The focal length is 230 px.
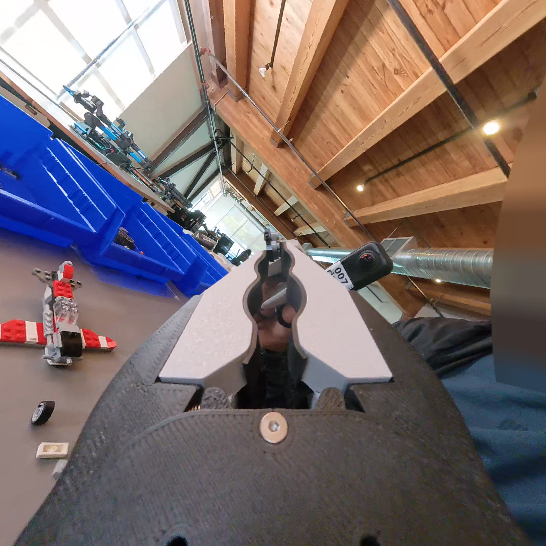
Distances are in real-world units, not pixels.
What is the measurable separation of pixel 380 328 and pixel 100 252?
436 mm

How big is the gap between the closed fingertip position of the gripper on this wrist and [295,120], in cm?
498.5

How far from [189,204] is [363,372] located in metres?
4.537

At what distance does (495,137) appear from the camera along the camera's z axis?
2.188 m

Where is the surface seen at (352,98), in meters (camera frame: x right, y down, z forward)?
(1.035, -2.283, 2.993)

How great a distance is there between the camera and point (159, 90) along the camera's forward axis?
377.5 cm

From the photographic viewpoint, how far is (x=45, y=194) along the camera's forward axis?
410 mm

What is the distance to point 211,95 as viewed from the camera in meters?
4.607

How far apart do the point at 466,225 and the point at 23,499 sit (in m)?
4.311

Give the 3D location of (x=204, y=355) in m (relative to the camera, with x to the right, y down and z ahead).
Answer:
(-0.021, 0.025, 0.070)

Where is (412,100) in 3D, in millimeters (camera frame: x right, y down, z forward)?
(1333, -1642, 2185)

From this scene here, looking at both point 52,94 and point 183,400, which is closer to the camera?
point 183,400

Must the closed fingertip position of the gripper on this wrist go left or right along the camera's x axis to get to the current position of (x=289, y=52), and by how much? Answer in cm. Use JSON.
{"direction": "right", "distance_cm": 22.9}

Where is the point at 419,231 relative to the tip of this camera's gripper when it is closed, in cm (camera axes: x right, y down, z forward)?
(258.3, -70.9, 389.2)

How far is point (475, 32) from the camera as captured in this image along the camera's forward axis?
1.558 metres

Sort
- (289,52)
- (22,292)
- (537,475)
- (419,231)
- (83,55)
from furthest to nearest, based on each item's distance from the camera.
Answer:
(419,231)
(289,52)
(83,55)
(22,292)
(537,475)

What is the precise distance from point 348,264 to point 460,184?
131.54 inches

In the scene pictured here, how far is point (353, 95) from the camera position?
2960 millimetres

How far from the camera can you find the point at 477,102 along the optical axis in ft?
6.882

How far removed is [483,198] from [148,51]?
4628mm

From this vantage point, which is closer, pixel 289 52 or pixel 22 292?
pixel 22 292

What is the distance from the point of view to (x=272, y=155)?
16.197ft

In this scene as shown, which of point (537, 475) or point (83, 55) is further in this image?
point (83, 55)

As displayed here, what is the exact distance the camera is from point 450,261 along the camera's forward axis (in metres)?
2.677

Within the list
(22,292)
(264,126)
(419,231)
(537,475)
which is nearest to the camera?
(537,475)

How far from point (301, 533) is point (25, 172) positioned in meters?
0.663

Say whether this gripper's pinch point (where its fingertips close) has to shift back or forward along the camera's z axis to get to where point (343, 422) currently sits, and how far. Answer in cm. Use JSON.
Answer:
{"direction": "back", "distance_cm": 10.1}
